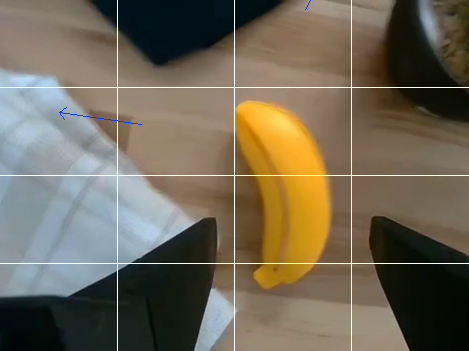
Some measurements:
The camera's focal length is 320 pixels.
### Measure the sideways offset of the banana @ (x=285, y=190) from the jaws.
Left by 2 mm

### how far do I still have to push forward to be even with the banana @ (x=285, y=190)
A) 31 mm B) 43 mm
B

